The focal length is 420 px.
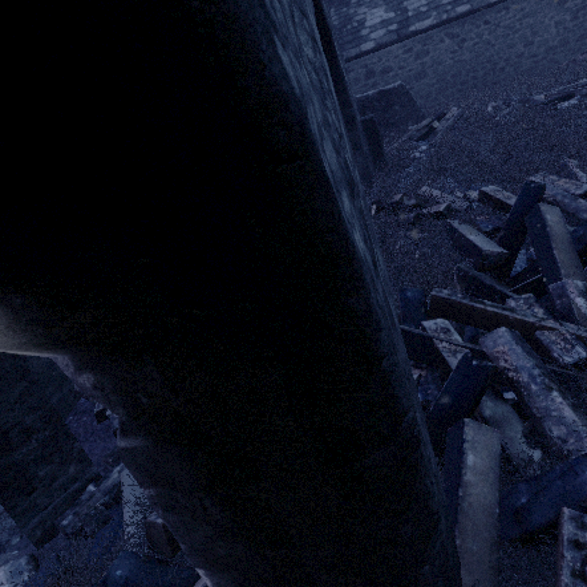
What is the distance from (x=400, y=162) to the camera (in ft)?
30.3

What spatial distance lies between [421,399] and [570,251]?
6.34 feet

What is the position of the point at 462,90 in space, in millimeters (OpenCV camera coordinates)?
(5689, -6861, 13788)

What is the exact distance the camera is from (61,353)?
117 centimetres

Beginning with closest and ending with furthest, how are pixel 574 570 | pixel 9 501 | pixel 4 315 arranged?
pixel 4 315, pixel 574 570, pixel 9 501

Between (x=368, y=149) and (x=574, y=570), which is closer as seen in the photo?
(x=574, y=570)

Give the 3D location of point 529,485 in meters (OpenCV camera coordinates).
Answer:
(1.11, 0.89, 2.11)

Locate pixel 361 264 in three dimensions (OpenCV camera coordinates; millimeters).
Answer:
(184, -84, 1146)

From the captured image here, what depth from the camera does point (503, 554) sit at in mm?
1999

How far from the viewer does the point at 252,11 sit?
1.91 feet

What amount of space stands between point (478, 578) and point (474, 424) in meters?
0.66

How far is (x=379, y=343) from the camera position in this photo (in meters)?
1.22

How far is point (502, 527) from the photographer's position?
2111mm

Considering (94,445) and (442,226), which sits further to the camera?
(442,226)

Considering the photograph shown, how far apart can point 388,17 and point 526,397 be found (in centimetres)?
1462

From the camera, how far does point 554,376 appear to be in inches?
104

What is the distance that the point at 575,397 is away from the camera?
2558 mm

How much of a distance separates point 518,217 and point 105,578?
4452mm

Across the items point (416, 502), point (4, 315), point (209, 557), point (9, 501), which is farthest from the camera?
point (9, 501)

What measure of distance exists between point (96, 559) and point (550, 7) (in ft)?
56.2

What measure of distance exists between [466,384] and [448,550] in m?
1.07

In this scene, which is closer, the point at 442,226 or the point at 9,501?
the point at 9,501

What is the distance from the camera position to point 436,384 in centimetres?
304
